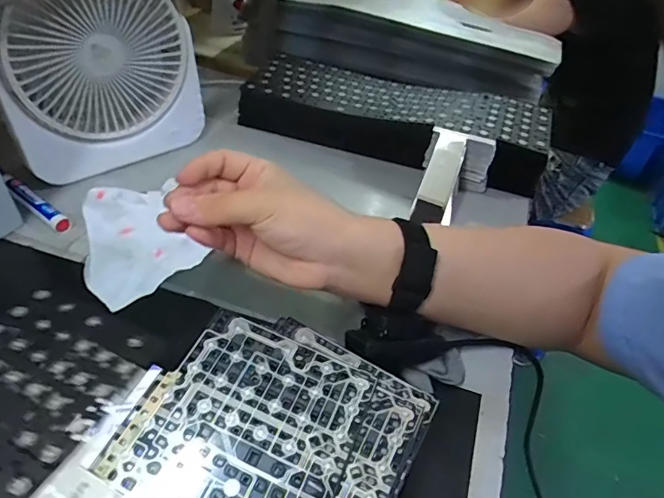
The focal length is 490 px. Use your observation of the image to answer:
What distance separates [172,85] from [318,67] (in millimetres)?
220

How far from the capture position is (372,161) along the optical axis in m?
0.602

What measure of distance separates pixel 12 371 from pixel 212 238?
0.152 meters

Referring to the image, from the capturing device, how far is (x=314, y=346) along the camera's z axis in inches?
13.28

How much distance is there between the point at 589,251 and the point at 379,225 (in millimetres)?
182

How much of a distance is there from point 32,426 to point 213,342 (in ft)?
0.368

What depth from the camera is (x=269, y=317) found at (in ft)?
1.339

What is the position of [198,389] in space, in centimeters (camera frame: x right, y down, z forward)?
(-8.3, 8.7, 30.0)

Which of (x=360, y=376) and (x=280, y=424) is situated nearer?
(x=280, y=424)

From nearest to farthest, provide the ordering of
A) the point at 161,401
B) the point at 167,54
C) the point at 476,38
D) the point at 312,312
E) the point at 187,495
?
the point at 187,495
the point at 161,401
the point at 312,312
the point at 167,54
the point at 476,38

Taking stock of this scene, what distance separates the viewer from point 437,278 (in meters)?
0.357

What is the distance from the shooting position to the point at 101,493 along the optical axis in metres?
0.255

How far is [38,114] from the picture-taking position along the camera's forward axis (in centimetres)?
45.5

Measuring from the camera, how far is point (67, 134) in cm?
48.0

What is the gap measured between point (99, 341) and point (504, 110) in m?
0.512

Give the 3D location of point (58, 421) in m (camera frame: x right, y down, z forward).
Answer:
(-0.161, 0.102, 0.286)

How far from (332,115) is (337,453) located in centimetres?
41.4

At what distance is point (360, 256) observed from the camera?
0.332 metres

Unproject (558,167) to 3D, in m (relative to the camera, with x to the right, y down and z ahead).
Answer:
(0.538, -0.195, 1.154)

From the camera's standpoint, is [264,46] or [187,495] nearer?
[187,495]

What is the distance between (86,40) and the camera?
1.460 ft

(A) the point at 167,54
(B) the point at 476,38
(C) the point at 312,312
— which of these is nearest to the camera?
(C) the point at 312,312
